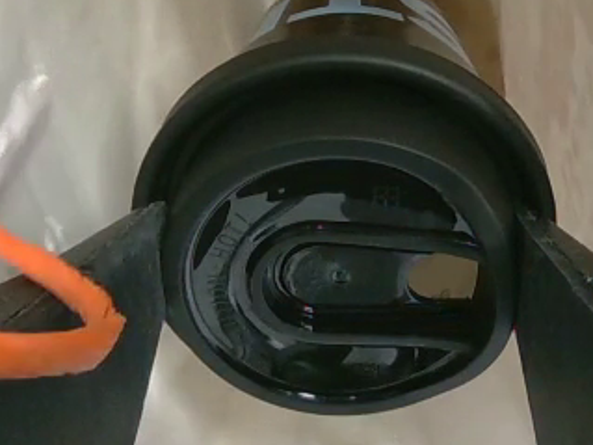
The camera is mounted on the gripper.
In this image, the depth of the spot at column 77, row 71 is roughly 35.7 centimeters.
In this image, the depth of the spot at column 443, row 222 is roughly 13.4 centimeters.
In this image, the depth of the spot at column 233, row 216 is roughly 13.6 centimeters.
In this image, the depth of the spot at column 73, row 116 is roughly 36.3 centimeters.
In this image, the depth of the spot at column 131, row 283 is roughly 13.1 centimeters.
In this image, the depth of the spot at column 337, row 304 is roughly 15.0 centimeters.
